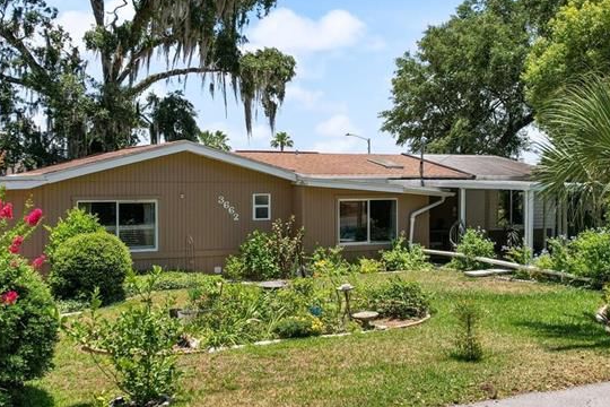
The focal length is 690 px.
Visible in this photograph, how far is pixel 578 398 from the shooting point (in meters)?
6.76

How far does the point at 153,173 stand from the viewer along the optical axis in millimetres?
17149

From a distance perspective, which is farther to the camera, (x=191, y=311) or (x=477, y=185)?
(x=477, y=185)

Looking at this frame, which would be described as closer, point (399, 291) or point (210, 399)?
point (210, 399)

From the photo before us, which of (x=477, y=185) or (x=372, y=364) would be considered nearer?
(x=372, y=364)

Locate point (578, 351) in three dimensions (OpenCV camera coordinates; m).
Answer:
(3.42, 1.84, 8.48)

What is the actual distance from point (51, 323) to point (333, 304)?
199 inches

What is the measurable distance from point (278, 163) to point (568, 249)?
8.93 m

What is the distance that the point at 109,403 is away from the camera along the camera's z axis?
662 cm

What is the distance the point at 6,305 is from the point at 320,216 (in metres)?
12.7

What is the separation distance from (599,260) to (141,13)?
19.0 m

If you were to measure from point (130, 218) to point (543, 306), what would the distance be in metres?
10.0

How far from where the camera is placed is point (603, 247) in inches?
546

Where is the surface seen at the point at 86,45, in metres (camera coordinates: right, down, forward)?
(-8.10, -5.88, 26.08)

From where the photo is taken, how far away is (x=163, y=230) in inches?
680

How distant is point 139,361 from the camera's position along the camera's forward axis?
6.84 metres

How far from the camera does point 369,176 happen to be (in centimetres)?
1959

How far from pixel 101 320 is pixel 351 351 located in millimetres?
3062

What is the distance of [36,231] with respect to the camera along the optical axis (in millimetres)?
16097

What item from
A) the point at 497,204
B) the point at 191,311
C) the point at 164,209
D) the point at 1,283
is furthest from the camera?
the point at 497,204

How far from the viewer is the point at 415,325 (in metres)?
10.5

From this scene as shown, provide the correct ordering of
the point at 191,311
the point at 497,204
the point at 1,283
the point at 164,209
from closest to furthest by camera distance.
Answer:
the point at 1,283 → the point at 191,311 → the point at 164,209 → the point at 497,204

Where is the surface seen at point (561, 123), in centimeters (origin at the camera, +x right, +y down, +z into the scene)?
(373, -116, 978)
